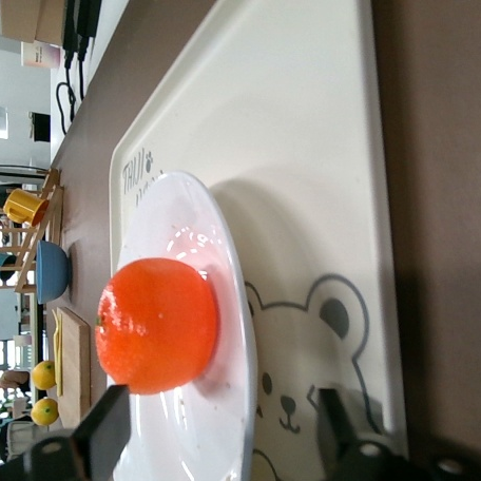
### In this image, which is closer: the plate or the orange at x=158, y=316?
The orange

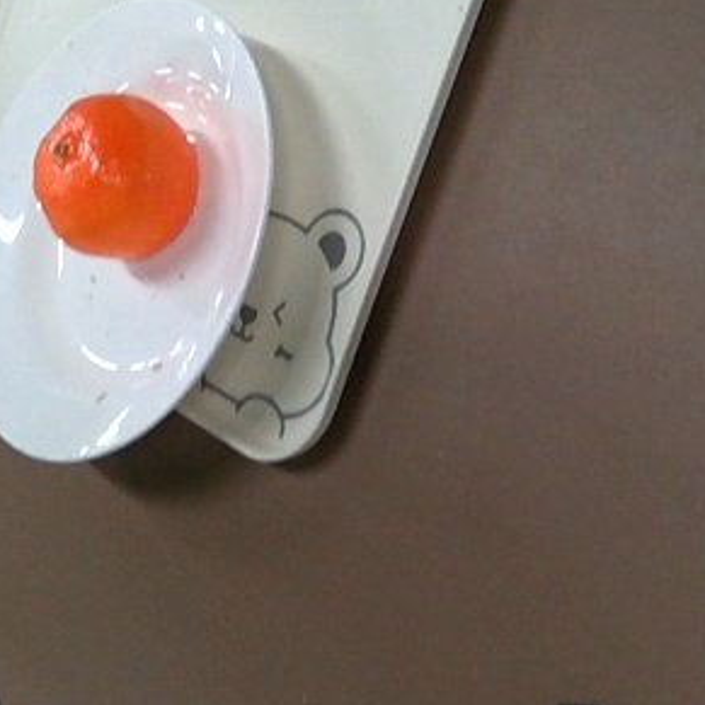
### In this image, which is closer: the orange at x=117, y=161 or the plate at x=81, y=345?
The orange

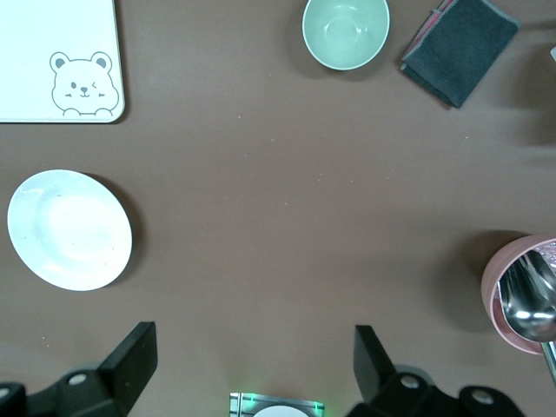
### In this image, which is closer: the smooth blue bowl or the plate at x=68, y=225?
The smooth blue bowl

